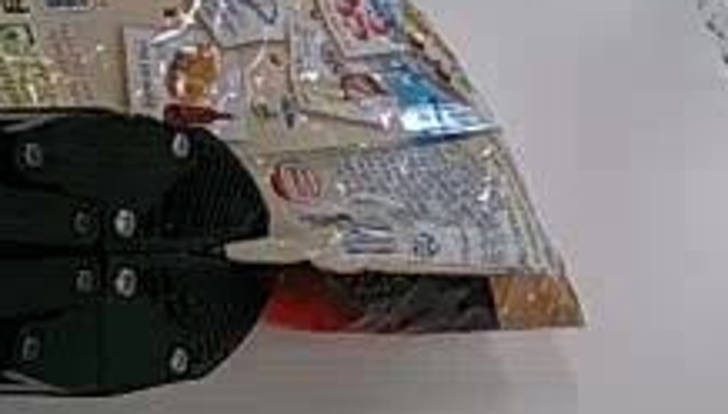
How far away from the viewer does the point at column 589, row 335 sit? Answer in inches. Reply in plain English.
Close to 12.5 inches.
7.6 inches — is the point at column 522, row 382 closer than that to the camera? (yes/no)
no
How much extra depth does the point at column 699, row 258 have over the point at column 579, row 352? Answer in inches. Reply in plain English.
Roughly 3.3 inches farther from the camera.
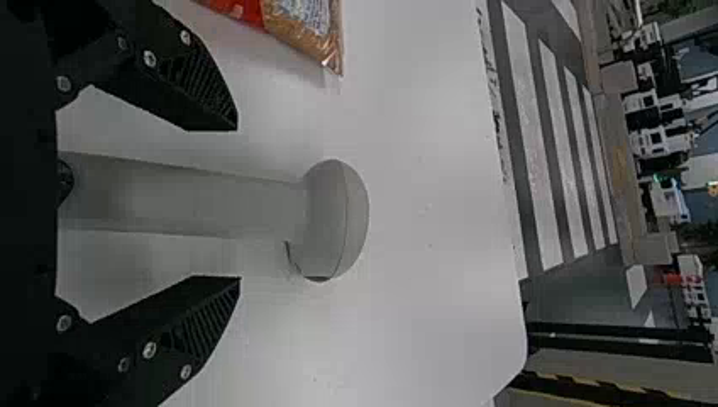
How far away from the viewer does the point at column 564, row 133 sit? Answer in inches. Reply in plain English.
Close to 155.1 inches.
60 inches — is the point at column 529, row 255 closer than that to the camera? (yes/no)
no
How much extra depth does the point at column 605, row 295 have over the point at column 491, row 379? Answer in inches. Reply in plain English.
Roughly 149.4 inches farther from the camera.
